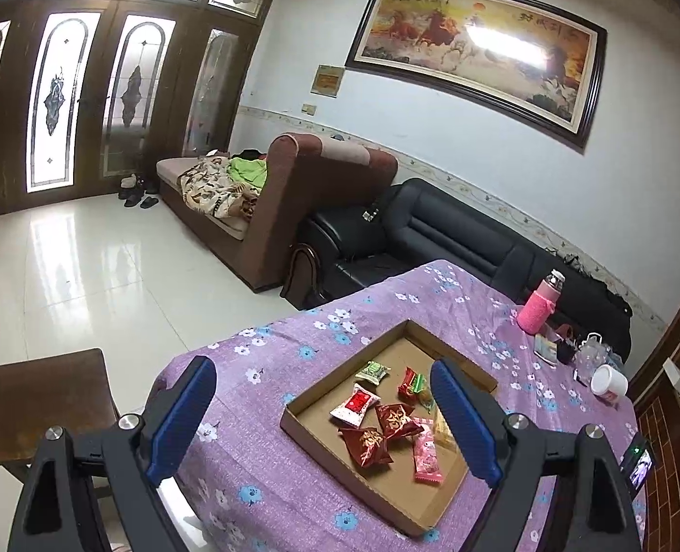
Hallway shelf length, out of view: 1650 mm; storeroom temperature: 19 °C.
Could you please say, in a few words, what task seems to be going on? Handling small wrapped packets with a gripper
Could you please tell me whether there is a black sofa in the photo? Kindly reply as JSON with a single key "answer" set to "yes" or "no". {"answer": "yes"}
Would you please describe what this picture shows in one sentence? Two dark gripper arms with blue pads reach over a table with a purple floral cloth, where a shallow cardboard tray holds colourful wrapped packets, in a living room with sofas and a large framed picture of horses.
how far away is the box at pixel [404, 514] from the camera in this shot ~210 millimeters
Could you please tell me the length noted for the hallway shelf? 1650 mm
